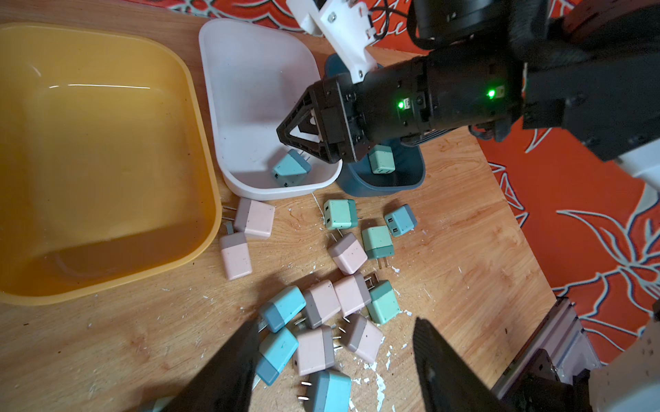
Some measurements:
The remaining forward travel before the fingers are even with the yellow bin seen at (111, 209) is 15.4 cm.
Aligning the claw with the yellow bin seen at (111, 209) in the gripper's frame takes 23.9 cm to the left and 3.3 cm down.
